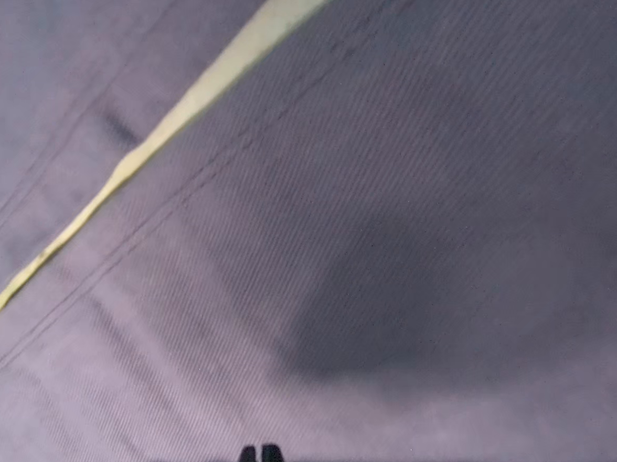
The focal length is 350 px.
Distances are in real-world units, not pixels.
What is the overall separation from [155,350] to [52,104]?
0.08 meters

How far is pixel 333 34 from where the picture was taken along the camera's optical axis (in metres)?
0.09

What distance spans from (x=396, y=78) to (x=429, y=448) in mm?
99

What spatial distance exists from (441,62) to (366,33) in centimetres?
1.8

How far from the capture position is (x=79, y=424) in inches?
5.32

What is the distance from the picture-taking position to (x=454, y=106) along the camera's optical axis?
0.292ft

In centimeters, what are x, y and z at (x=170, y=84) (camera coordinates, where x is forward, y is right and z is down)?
(9.6, -3.9, -3.8)

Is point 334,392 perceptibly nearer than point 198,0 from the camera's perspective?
No

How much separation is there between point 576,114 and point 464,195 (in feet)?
0.08

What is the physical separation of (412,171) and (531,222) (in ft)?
0.09

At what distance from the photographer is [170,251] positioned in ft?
0.36

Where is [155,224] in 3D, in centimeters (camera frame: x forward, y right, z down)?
(10.8, -5.0, -0.2)

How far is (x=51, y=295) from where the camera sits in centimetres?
12.1

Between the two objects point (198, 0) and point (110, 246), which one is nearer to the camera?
point (198, 0)

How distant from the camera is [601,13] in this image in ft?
0.27

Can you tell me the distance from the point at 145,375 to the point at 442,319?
4.08 inches

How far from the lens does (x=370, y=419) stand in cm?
11.4

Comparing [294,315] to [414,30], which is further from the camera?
[294,315]

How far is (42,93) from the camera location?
0.332 feet

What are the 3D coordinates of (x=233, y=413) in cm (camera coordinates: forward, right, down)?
(12.2, -2.8, 6.2)

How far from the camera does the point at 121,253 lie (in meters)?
0.11
